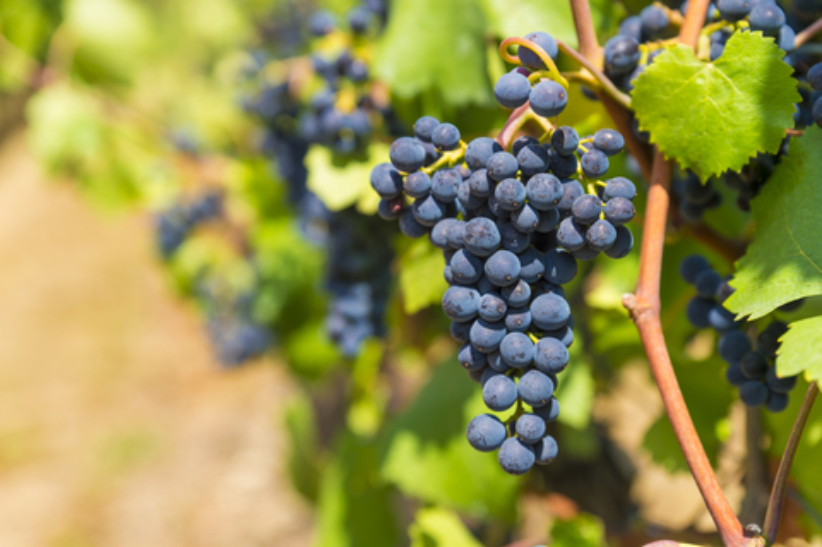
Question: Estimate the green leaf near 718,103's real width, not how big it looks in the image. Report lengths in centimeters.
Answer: 6.3 cm

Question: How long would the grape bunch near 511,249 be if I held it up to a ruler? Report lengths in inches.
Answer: 6.6 in

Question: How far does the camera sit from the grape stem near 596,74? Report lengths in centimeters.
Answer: 37.1 cm

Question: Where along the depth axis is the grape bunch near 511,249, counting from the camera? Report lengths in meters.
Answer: 0.354 m

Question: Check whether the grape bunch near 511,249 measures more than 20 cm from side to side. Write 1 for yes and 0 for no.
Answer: 0

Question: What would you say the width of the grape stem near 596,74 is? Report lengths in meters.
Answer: 0.004 m

